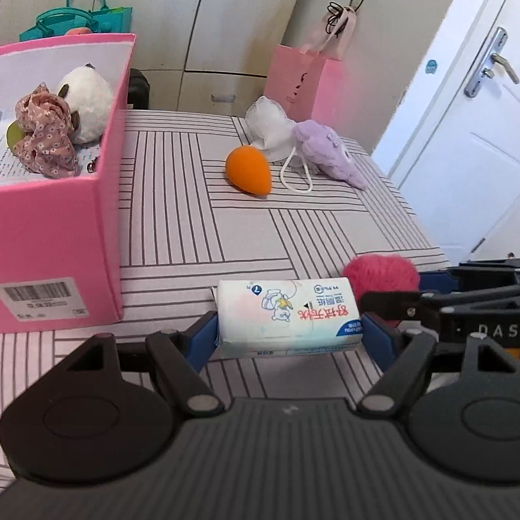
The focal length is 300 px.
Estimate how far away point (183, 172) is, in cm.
27.7
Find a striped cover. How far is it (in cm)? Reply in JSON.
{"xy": [191, 232], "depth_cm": 23.1}
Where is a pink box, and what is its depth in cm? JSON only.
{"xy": [49, 237], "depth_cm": 8.9}
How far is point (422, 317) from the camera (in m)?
0.156
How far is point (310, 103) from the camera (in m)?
0.726
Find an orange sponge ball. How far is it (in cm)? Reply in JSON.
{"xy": [246, 165], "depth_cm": 26.7}
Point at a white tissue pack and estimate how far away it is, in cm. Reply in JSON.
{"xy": [275, 317], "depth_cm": 14.9}
